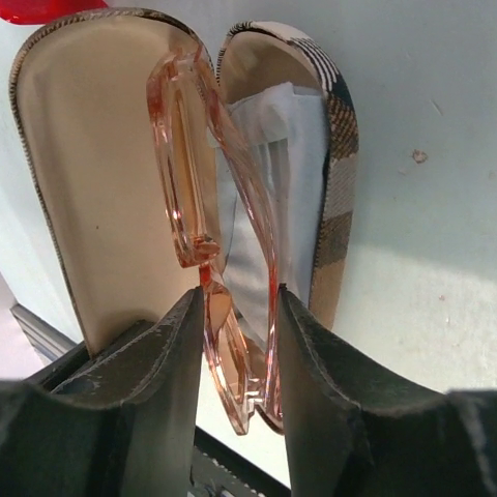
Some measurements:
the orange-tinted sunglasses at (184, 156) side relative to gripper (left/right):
left
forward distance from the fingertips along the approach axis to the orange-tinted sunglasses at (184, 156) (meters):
0.041
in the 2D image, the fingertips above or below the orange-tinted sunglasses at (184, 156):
below
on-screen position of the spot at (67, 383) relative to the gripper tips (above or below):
below
